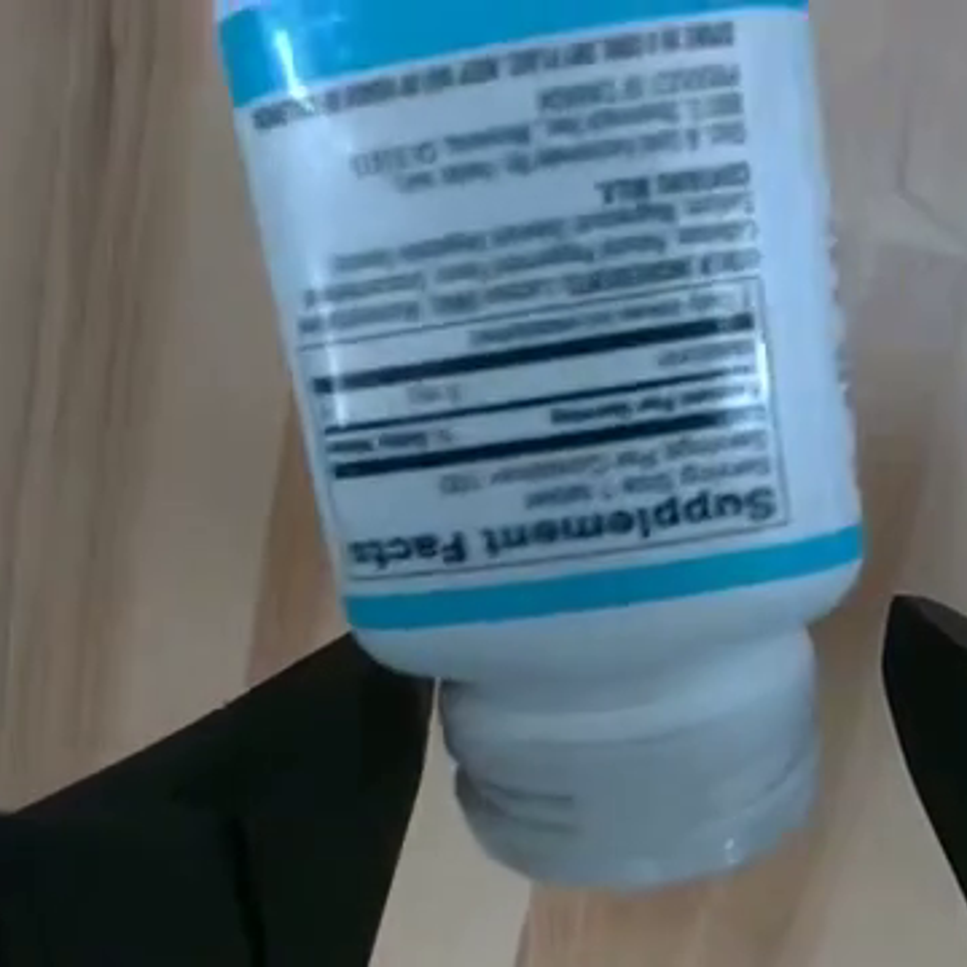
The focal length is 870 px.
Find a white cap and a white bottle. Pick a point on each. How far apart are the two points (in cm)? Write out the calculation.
White cap: at (640, 777), depth ~ 7.6 cm
White bottle: at (538, 189), depth ~ 6.4 cm
Difference across the image ~ 4.8 cm
Depth difference = 7.6 - 6.4 = 1.2 cm
Total distance = sqrt(difference across the image**2 + depth difference**2) = sqrt(4.8**2 + 1.2**2) = 4.9 cm
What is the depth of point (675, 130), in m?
0.06
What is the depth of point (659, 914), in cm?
12.5
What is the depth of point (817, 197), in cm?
6.9
